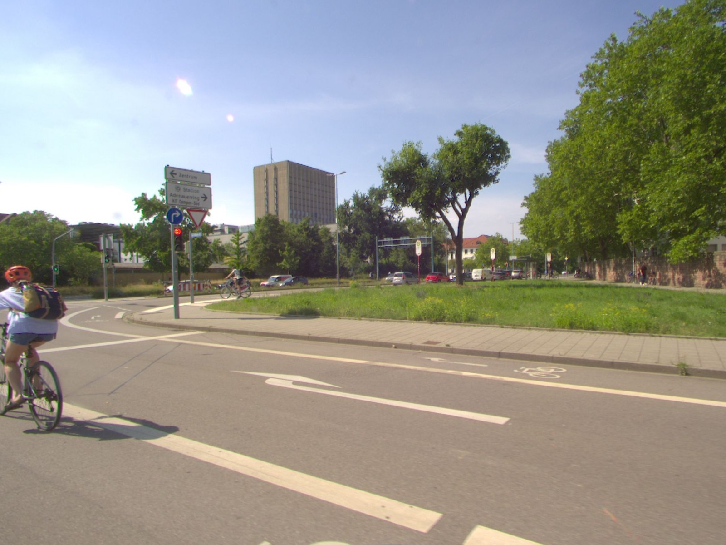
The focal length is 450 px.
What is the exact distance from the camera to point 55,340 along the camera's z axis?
15.6 ft

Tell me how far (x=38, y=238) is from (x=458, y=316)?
4692 cm

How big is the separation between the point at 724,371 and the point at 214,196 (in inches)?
632

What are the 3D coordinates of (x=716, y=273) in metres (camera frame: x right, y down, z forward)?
(22.90, 0.07, 27.47)

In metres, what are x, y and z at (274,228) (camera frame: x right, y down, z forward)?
(-14.53, -7.02, 75.09)

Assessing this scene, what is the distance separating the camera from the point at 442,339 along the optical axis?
10080 millimetres

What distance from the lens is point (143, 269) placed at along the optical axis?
219ft

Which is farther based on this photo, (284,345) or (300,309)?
(300,309)

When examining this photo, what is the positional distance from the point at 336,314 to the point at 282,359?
6336mm

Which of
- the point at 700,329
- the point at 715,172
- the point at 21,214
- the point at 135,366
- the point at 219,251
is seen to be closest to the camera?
the point at 135,366

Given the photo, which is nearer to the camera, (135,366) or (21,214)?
(135,366)

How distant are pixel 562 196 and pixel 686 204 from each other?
20.8 m

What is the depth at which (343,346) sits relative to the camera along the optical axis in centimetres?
1029

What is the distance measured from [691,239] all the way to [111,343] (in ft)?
107

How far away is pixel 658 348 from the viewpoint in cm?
829

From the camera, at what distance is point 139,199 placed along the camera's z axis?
58.0m

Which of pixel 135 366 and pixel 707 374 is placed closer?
pixel 707 374

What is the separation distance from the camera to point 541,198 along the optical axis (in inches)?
1947

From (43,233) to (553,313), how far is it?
161 ft

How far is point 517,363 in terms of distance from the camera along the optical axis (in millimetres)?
8016

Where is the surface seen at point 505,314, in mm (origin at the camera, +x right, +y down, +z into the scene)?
(4293, 1232, 13163)

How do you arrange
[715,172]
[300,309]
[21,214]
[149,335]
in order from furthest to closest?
1. [21,214]
2. [715,172]
3. [300,309]
4. [149,335]

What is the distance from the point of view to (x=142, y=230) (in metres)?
58.0
